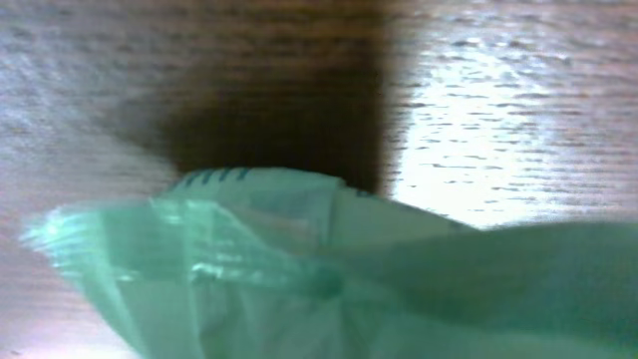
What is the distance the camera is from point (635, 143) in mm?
73
